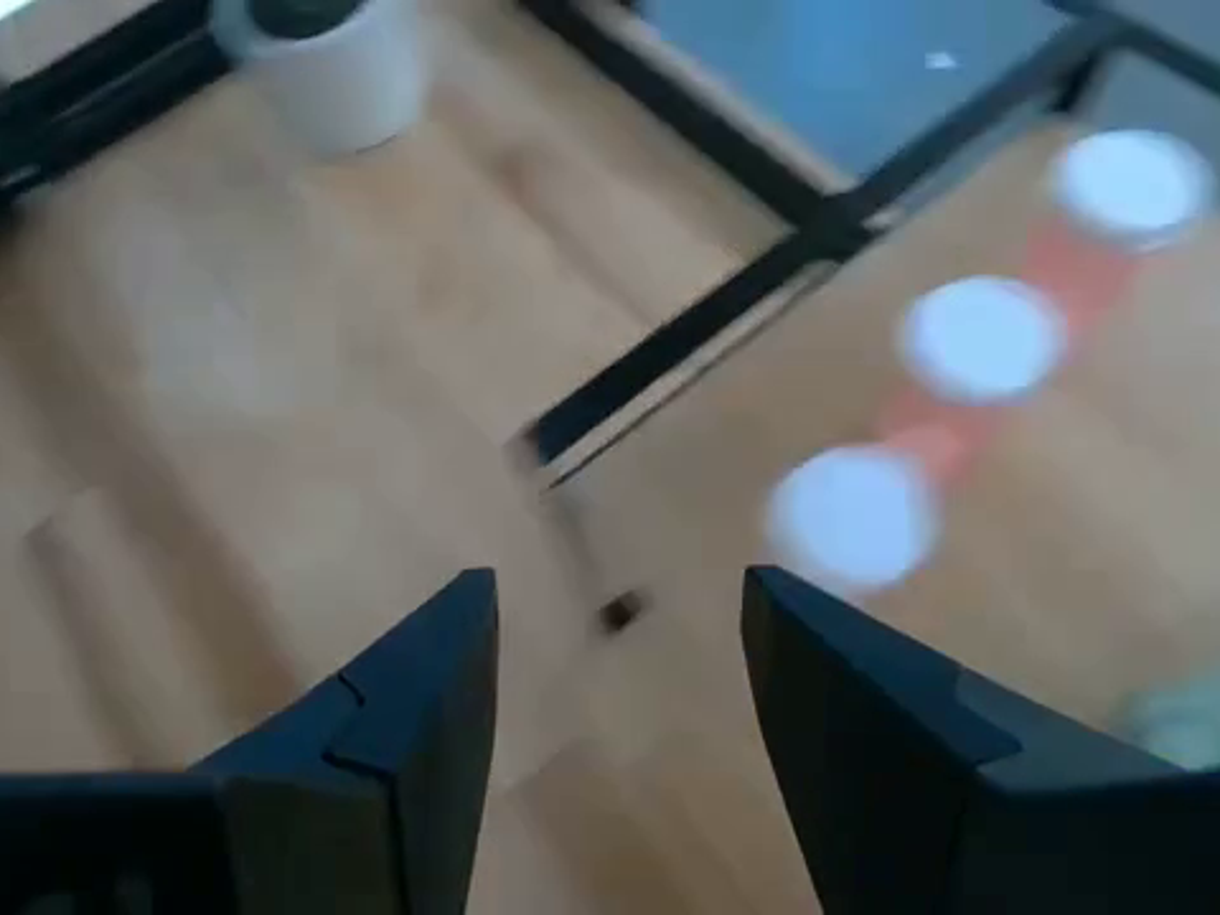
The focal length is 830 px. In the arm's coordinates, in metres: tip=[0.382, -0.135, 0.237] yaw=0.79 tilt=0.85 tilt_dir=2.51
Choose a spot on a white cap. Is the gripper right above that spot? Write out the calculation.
White cap: pixel (1129, 179)
Going straight down, the gripper lands at: (683, 787)
Gap right in the image ≈ 0.102 m
Gap up in the image ≈ 0.094 m
Image right, in the arm's axes = (cos(yaw), sin(yaw)) = (cos(0.79), sin(0.79)) = (0.704, 0.710)
Image up, in the arm's axes = (-sin(yaw), cos(yaw)) = (-0.710, 0.704)
Move = gap right × image right + gap up × image up = 0.102 × (0.704, 0.710) + 0.094 × (-0.710, 0.704) = (0.005, 0.139) m
Goal = tip + move = (0.382, -0.135) + (0.005, 0.139) = (0.387, 0.004) m
Length of the move = √(0.005² + 0.139²) = 0.139 m
Lined up (within 0.02 m)? 0.139 ≥ 0.02, so no
